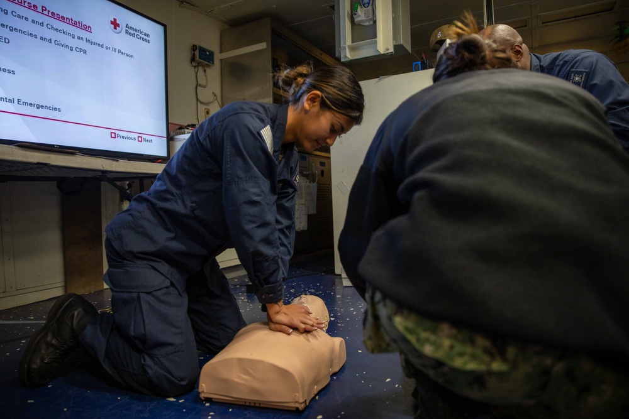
Determine the physical width of the black combat boot. In m, please. Answer: 0.10 m
Determine the physical width of the navy blue coverall at x=189, y=242. In m, please. Answer: 0.46 m
Tell me the actual length of the black combat boot. In m, please. Answer: 0.28 m
Compare the cpr manikin with the black combat boot: which one is closer to the camera? Answer: The cpr manikin
When you look at this picture and think about how far things are from the camera, which would you say is nearer, the manikin head or the boot sole? Answer: The boot sole
